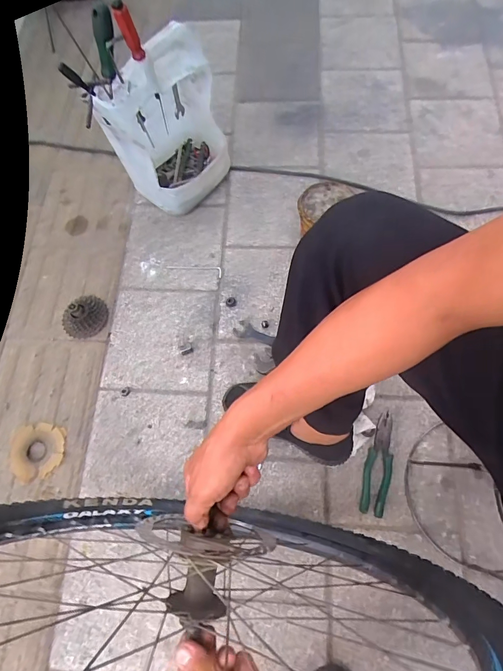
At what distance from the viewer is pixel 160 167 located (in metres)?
0.962

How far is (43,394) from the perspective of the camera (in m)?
0.806

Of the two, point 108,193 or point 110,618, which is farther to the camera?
point 108,193

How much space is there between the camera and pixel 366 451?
2.481 feet

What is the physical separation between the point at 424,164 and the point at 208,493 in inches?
39.50

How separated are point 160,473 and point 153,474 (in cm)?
1.5

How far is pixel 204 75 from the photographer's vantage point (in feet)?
2.404

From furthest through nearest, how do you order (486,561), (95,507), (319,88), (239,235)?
(319,88)
(239,235)
(486,561)
(95,507)

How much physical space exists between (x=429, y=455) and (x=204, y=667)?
0.567m

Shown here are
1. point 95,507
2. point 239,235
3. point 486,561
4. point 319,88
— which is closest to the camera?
point 95,507

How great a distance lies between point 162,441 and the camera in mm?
775

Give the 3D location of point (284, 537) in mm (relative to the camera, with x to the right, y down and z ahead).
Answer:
(57, 343, 631)

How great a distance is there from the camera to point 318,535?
626 mm

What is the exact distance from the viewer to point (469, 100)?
3.317 feet

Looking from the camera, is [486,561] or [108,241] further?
[108,241]

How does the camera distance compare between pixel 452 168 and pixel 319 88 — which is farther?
pixel 319 88

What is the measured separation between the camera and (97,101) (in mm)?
669

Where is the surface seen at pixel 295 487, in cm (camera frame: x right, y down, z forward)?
(8.7, 30.4, 74.3)

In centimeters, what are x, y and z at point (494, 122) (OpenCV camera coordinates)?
(65.5, -57.4, 100.2)

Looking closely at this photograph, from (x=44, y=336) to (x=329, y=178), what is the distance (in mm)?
798

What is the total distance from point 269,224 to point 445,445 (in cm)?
63.4

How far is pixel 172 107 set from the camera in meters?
0.857

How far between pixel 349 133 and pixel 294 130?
15.0 centimetres
